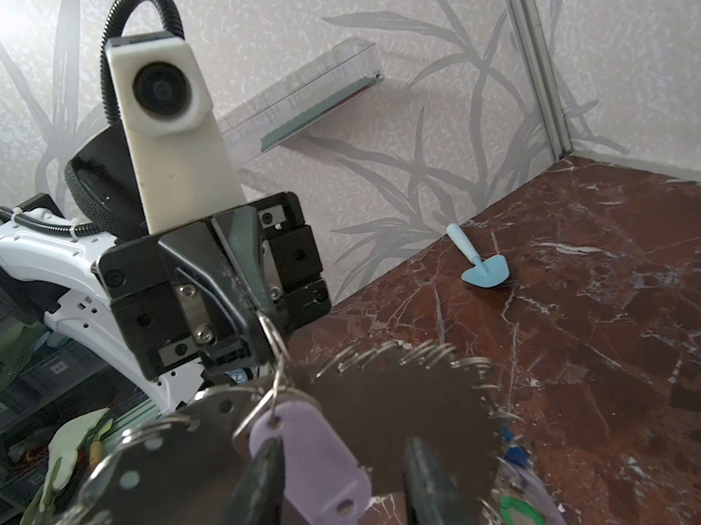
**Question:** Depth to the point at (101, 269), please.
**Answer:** I'd say 6.2 inches.

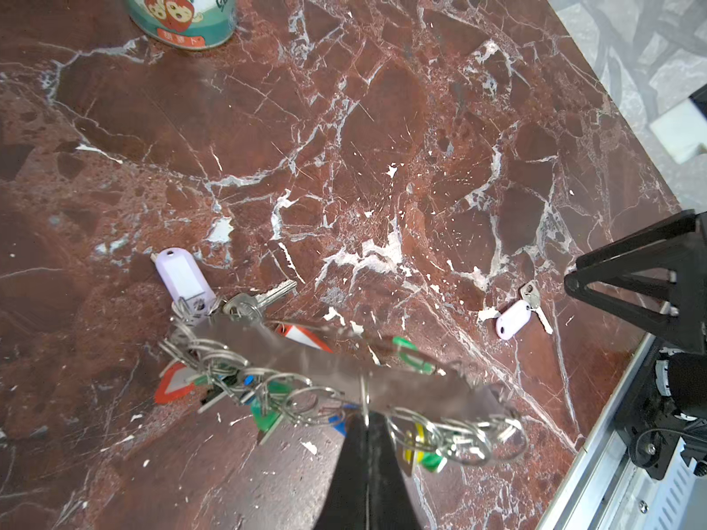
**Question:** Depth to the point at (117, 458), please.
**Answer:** I'd say 7.1 inches.

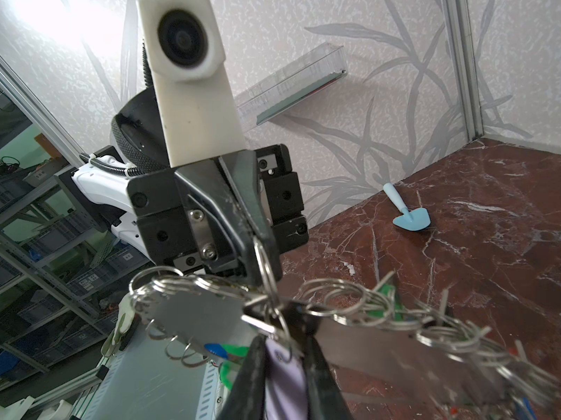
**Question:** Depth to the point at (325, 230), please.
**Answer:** I'd say 26.9 inches.

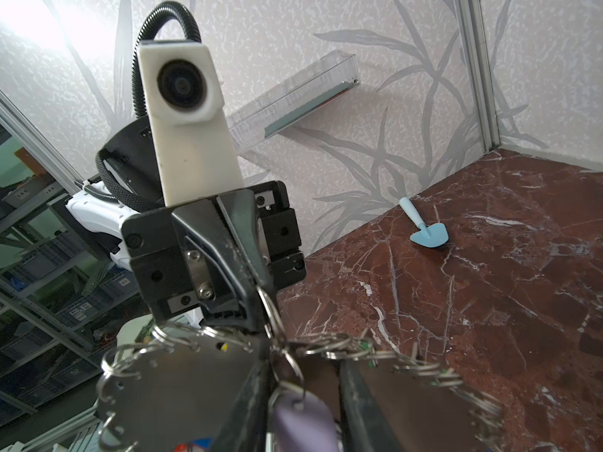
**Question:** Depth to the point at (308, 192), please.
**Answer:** I'd say 29.5 inches.

